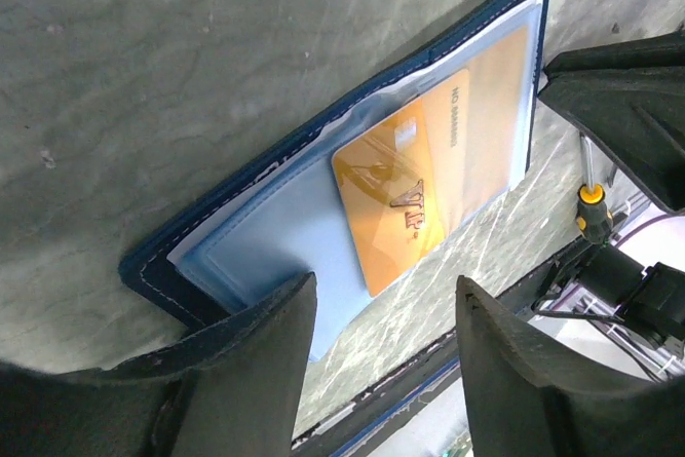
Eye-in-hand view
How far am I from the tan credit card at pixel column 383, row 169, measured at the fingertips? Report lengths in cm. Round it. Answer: 4
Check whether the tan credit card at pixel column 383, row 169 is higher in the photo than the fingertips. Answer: yes
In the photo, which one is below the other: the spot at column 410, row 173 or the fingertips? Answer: the fingertips
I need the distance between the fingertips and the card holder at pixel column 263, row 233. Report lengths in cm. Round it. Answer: 4
